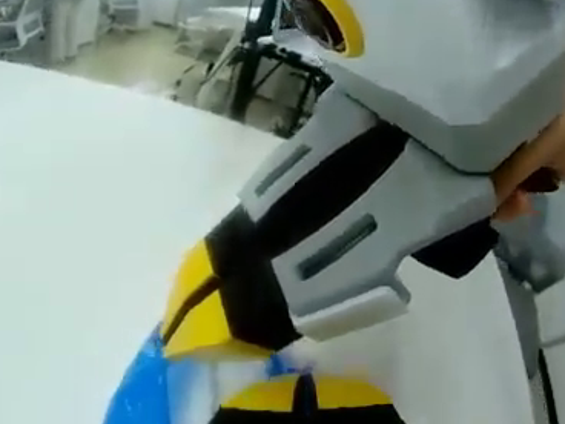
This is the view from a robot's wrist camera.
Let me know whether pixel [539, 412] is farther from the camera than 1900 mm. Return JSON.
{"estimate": false}
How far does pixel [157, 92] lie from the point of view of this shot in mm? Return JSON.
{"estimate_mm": 2211}
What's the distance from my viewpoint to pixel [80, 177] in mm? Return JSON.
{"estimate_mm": 282}
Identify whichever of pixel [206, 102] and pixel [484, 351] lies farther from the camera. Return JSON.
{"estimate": "pixel [206, 102]"}
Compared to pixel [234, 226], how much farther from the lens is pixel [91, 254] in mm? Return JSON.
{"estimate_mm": 103}
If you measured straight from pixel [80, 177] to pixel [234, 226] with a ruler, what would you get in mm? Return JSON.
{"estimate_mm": 251}
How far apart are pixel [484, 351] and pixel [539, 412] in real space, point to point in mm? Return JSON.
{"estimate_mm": 1520}
